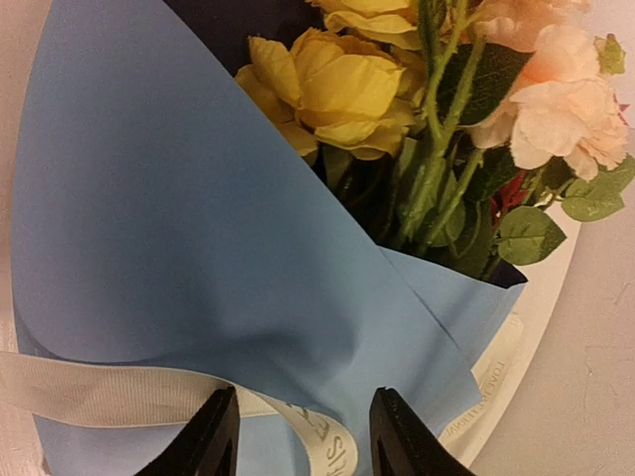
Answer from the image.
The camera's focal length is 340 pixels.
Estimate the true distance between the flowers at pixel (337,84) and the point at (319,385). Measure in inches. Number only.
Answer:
4.0
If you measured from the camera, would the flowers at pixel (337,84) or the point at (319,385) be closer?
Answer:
flowers at pixel (337,84)
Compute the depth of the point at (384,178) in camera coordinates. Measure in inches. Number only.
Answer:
4.7
